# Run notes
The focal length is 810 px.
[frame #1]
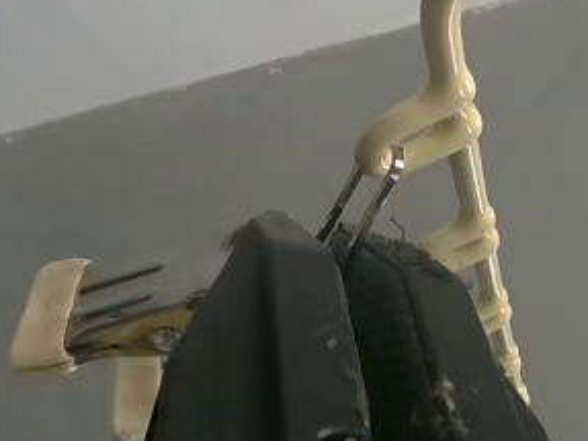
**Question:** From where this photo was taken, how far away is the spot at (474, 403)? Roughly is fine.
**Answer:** 7 cm

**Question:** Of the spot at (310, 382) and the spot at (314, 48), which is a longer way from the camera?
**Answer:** The spot at (314, 48)

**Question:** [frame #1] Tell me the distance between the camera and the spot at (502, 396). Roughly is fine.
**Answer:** 7 cm

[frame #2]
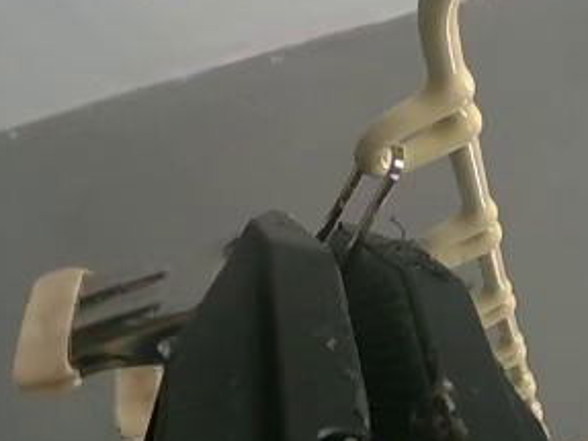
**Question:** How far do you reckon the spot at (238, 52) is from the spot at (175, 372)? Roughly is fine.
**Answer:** 83 cm

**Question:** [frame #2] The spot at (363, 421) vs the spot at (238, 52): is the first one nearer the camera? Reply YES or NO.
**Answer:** YES

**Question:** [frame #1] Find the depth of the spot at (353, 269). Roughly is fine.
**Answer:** 9 cm

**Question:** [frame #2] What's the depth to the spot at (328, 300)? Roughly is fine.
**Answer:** 7 cm

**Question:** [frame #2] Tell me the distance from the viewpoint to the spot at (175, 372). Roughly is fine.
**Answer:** 8 cm

